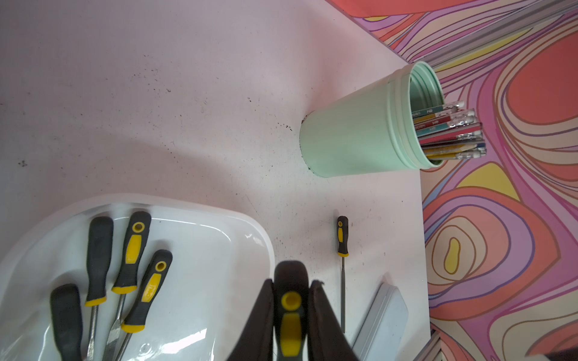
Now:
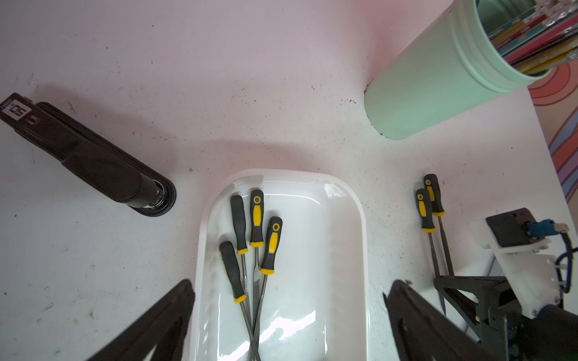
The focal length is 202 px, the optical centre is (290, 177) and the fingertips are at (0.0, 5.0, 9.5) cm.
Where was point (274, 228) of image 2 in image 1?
[158, 267]
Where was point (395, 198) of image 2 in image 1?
[309, 235]
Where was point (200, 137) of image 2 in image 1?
[57, 116]
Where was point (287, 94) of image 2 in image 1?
[217, 97]
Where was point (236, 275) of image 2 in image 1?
[74, 339]
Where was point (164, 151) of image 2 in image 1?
out of view
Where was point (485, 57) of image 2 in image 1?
[407, 134]
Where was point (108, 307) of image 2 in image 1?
out of view
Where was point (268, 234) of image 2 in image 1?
[146, 275]
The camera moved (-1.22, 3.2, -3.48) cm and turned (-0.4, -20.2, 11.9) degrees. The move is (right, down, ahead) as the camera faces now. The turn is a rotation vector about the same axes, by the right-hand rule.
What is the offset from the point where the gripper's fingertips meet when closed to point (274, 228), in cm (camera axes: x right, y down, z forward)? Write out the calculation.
Match in image 1: (158, 267)
Lens distortion: small
Without the rotation = (158, 267) rotated by (0.4, 20.2, -11.9) degrees = (261, 269)
Parallax in y = 269 − 228 = 41 px
Pixels from centre = 269 − 177 = 92 px
Depth = (focal length × move down − pixels from centre × move ahead) / parallax = (202 × 3.2 − 92 × (-3.48)) / 41 = (646.4 − (-320.16)) / 41 = 966.56 / 41 = 23.6 cm
Right of the camera ≈ -1.8 cm
Down from the camera ≈ 5.5 cm
Offset = (right, down, depth) − fingertips = (-1.8, 5.5, 23.6) − (0.0, 5.0, 9.5) = (-1.8, 0.5, 14.1) cm
Would the fingertips close on that exact spot? no
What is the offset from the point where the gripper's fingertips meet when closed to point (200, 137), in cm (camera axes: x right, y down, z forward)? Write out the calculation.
Match in image 1: (57, 116)
Lens distortion: small
Without the rotation = (57, 116) rotated by (0.4, 20.2, -11.9) degrees = (173, 161)
Parallax in x = 173 − 200 = -27 px
Pixels from centre = 173 − 290 = -117 px
Depth = (focal length × move right − pixels from centre × move ahead) / parallax = (202 × (-1.22) − (-117) × (-3.48)) / (-27) = (-246.44 − 407.16) / (-27) = -653.6 / (-27) = 24.2 cm
Right of the camera ≈ -10.8 cm
Down from the camera ≈ -4.5 cm
Offset = (right, down, depth) − fingertips = (-10.8, -4.5, 24.2) − (0.0, 5.0, 9.5) = (-10.8, -9.5, 14.7) cm
Would the fingertips close on that exact spot? no
